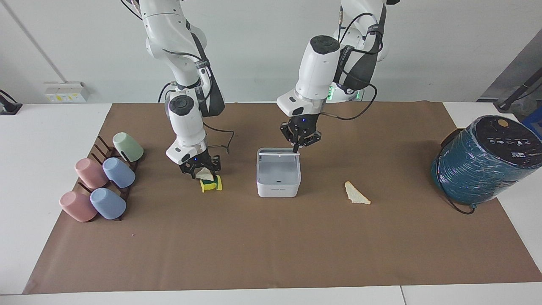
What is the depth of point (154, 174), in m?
1.000
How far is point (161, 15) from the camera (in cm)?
71.7
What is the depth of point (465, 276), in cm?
81.4
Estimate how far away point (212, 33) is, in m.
1.614
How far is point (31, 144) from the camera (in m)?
1.070
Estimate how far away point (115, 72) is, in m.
1.809
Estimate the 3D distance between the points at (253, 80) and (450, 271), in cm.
159.5
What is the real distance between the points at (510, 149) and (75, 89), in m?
2.408
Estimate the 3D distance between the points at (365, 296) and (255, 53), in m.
1.502
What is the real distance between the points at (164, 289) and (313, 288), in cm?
44.7
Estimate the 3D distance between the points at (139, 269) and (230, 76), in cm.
141.5
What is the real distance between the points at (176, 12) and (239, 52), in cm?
103.2
